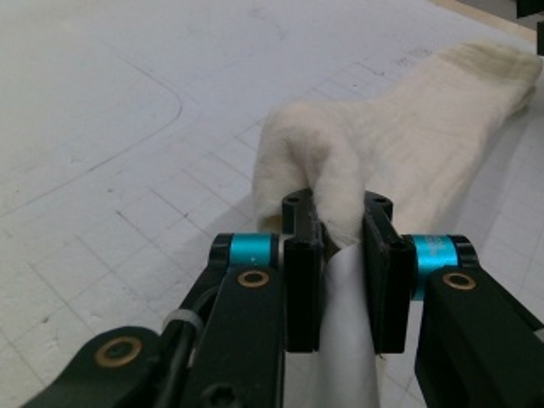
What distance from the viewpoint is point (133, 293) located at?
0.151 metres

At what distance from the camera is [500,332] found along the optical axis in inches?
2.10

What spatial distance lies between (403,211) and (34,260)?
0.160 m

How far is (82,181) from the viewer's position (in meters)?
0.187

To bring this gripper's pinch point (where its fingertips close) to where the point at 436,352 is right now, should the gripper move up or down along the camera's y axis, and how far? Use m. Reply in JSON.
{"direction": "down", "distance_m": 0.022}

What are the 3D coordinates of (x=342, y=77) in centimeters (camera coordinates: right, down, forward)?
(5.4, -9.6, 27.5)

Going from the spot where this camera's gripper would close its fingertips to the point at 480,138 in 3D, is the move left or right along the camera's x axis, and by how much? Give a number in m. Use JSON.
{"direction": "right", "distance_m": 0.107}

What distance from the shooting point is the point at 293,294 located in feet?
0.256

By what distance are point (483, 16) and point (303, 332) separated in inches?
19.41

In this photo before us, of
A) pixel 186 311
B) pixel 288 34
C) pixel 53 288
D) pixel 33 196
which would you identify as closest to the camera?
pixel 186 311

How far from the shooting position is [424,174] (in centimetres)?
18.2

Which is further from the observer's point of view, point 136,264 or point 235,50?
point 235,50

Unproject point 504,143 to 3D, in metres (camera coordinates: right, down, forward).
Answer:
(0.159, -0.041, 0.240)

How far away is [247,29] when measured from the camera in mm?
310

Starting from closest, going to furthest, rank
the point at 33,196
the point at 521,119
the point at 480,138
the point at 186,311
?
the point at 186,311 → the point at 33,196 → the point at 480,138 → the point at 521,119

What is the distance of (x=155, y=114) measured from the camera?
22.5 cm

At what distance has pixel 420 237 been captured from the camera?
0.268 feet

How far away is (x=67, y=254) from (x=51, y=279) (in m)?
0.012

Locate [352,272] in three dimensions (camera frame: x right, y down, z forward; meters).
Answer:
(0.020, 0.017, 0.087)

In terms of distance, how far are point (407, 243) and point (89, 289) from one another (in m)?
0.128

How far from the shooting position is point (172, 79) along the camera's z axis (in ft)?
0.827

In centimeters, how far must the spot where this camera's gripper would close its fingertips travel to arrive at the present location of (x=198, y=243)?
7.8

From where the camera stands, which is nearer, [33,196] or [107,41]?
[33,196]

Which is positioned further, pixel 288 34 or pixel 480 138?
pixel 288 34

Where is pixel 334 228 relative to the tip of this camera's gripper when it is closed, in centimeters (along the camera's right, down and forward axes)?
(-0.2, 0.0, -1.9)

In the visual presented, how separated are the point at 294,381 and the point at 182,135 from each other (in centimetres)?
14.9

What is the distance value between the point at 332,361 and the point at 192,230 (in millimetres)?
110
